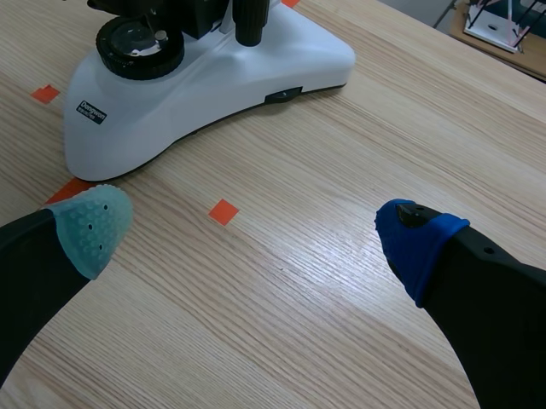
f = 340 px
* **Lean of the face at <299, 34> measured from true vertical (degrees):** 73°
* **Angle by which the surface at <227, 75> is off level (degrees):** 46°
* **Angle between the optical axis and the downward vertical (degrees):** 26°
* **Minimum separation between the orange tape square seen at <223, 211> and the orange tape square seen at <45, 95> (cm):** 19.3 centimetres
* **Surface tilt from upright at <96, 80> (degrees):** 65°
